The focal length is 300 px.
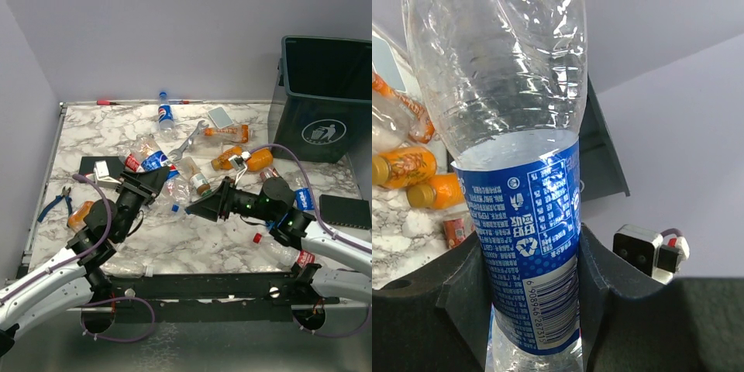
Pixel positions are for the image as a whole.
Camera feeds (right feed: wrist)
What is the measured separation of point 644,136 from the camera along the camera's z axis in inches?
34.39

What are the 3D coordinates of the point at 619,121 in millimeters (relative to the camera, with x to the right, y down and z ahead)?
(183, -193, 913)

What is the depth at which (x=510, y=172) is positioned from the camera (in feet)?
0.30

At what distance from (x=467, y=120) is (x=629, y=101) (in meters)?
0.89

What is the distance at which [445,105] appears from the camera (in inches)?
3.95

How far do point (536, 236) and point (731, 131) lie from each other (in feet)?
2.79

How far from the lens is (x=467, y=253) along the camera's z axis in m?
0.10

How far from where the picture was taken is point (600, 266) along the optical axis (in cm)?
9.0

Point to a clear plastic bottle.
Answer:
[520, 186]

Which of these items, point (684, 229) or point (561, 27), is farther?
point (684, 229)

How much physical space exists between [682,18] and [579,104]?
2.696 ft

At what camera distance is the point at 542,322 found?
11.2 centimetres

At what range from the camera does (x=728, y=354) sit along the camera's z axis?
3.0cm

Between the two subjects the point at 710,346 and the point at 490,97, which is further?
the point at 490,97

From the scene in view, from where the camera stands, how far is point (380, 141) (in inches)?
17.47

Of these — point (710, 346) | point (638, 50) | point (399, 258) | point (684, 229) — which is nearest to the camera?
point (710, 346)

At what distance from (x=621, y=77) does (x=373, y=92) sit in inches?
27.73

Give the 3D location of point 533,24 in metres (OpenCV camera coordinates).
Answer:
(-0.008, -0.051, 0.097)
